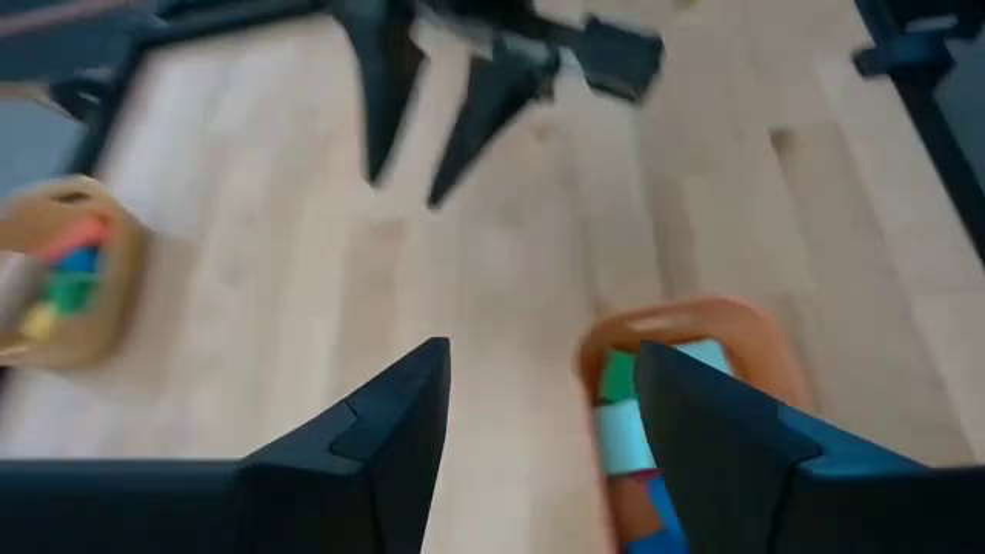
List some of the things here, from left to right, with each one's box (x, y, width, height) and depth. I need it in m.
1. tan basket: [0, 175, 148, 193]; 0.429 m
2. yellow block: [18, 302, 40, 40]; 0.386 m
3. red block: [32, 215, 77, 50]; 0.428 m
4. green block: [45, 272, 53, 43]; 0.370 m
5. blue block: [52, 248, 46, 26]; 0.413 m
6. orange plastic bin: [577, 297, 236, 255]; 0.269 m
7. light blue block: [596, 400, 60, 76]; 0.268 m
8. green block: [600, 351, 37, 52]; 0.285 m

